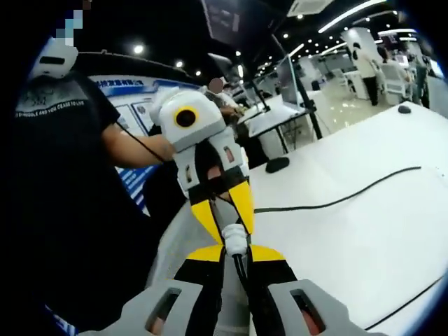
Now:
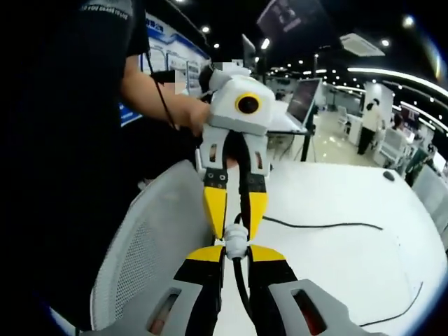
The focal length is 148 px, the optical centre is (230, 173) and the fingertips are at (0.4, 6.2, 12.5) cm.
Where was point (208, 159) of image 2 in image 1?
[187, 182]
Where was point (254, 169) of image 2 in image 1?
[226, 165]
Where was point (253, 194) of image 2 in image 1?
[233, 190]
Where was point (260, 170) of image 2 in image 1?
[232, 163]
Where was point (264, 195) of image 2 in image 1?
[245, 185]
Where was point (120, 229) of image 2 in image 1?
[155, 261]
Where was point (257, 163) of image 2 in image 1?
[228, 158]
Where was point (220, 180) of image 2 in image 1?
[201, 194]
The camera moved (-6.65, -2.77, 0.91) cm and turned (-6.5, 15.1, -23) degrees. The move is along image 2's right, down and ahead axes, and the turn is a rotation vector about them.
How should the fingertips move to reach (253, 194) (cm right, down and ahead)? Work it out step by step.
Match in image 1: (233, 190)
Lens distortion: small
Corrected for the turn = (233, 190) rotated by (6.5, -15.1, 23) degrees = (191, 166)
Disparity in x = 191 - 253 = -62 px
Pixels from centre = 191 - 230 = -39 px
Depth = (focal length * move right - pixels from centre * move ahead) / disparity = (148 * (-6.65) - (-39) * 0.91) / (-62) = (-984.2 - (-35.49)) / (-62) = -948.71 / (-62) = 15.3 cm
Right of the camera = (x - centre x) * depth / focal length = (253 - 230) * 15.3 / 148 = 2.4 cm
Down from the camera = (y - centre y) * depth / focal length = (194 - 173) * 15.3 / 148 = 2.2 cm
Offset = (right, down, depth) - fingertips = (2.4, 2.2, 15.3) - (0.4, 6.2, 12.5) = (2.0, -4.0, 2.8) cm
Between the fingers? no
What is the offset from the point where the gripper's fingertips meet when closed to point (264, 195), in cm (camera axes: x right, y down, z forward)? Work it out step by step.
Match in image 1: (245, 185)
Lens distortion: small
Corrected for the turn = (245, 185) rotated by (6.5, -15.1, 23) degrees = (204, 166)
Disparity in x = 204 - 264 = -60 px
Pixels from centre = 204 - 230 = -26 px
Depth = (focal length * move right - pixels from centre * move ahead) / disparity = (148 * (-6.65) - (-26) * 0.91) / (-60) = (-984.2 - (-23.66)) / (-60) = -960.54 / (-60) = 16.0 cm
Right of the camera = (x - centre x) * depth / focal length = (264 - 230) * 16.0 / 148 = 3.7 cm
Down from the camera = (y - centre y) * depth / focal length = (195 - 173) * 16.0 / 148 = 2.4 cm
Offset = (right, down, depth) - fingertips = (3.7, 2.4, 16.0) - (0.4, 6.2, 12.5) = (3.3, -3.8, 3.5) cm
Between the fingers? no
